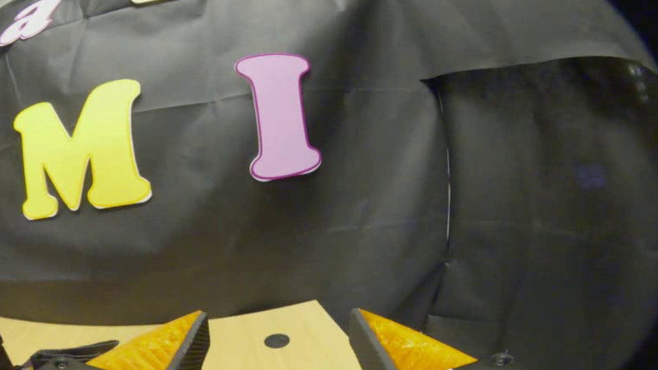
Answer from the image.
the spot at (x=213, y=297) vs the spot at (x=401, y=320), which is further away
The spot at (x=401, y=320)
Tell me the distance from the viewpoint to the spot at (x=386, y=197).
707 millimetres
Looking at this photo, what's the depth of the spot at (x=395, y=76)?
688 millimetres
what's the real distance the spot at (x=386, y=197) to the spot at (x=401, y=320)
451 millimetres
